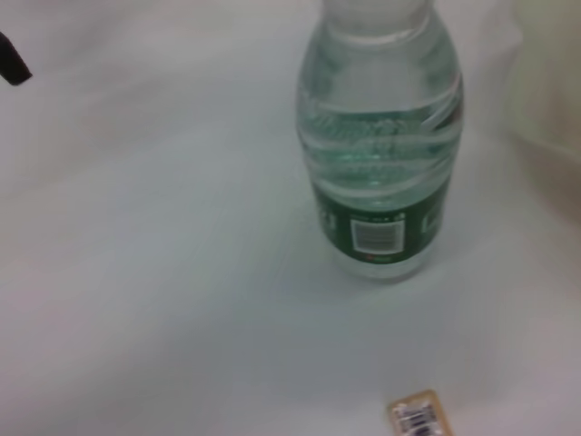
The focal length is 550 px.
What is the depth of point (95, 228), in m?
0.309
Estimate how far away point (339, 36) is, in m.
0.152
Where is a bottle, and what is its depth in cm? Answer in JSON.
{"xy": [381, 145], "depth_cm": 17.7}
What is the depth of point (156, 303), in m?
0.283
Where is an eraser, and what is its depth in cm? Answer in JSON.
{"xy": [416, 416], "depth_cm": 23.1}
